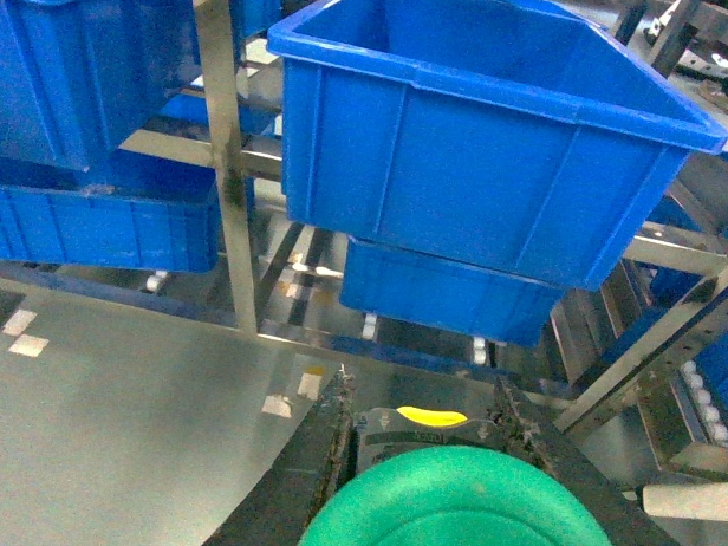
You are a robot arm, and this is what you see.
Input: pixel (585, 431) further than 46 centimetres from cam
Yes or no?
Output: Yes.
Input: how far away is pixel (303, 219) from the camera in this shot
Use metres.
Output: The distance from the camera to pixel (303, 219) is 0.456 metres.
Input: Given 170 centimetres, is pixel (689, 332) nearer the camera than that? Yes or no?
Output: Yes.
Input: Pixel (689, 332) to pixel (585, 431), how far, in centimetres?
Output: As the crow flies, pixel (689, 332) to pixel (585, 431) is 32.7 centimetres.
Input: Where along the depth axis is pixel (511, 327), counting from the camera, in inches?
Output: The z-distance from the camera to pixel (511, 327) is 36.6 inches.
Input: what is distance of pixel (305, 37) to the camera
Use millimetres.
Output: Pixel (305, 37) has a depth from the camera of 349 millimetres.
